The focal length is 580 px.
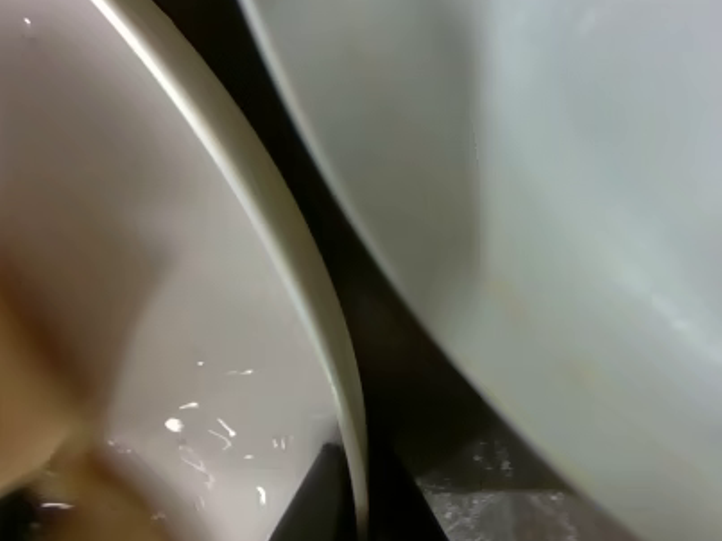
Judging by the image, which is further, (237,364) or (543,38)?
(237,364)

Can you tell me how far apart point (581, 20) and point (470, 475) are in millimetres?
67

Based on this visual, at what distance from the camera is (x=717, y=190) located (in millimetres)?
63

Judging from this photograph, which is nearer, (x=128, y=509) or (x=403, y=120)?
(x=403, y=120)

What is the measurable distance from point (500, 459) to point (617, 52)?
0.06 meters

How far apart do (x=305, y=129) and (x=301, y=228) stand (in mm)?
16

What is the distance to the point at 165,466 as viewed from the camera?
0.12 m

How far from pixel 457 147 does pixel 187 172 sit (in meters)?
0.05

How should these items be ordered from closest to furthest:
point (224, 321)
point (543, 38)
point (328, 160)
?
point (543, 38)
point (328, 160)
point (224, 321)

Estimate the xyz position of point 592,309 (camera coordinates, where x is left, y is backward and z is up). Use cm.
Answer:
(-2.9, -7.4, -0.5)

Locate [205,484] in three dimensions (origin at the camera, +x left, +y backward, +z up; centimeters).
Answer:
(3.3, -12.2, -4.5)

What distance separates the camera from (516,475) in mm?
90

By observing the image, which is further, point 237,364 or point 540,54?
point 237,364

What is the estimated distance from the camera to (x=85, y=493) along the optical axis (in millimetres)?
133

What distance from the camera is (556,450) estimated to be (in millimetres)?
85

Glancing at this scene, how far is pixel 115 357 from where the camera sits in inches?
4.69

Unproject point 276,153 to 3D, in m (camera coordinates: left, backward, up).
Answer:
(0.013, -0.088, 0.018)

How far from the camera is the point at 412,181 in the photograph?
0.08m

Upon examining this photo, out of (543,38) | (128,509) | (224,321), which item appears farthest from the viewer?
(128,509)

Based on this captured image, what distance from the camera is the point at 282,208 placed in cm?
9.0

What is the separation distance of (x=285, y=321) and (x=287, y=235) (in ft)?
0.05

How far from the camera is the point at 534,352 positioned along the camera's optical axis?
0.260 feet

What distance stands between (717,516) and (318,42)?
8.4cm
